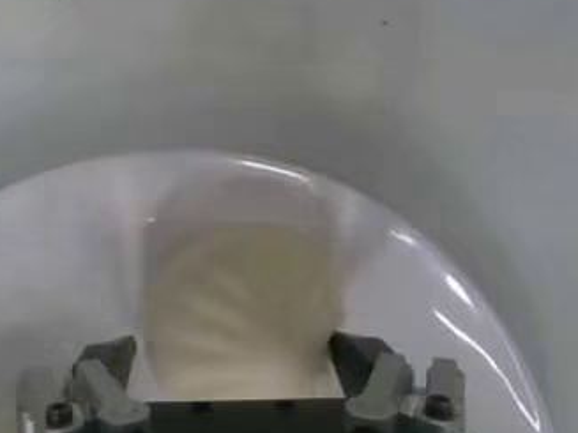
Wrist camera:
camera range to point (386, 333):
0.257m.
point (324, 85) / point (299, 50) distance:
0.020m.
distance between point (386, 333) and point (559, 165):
0.126m.
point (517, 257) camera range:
0.291m.
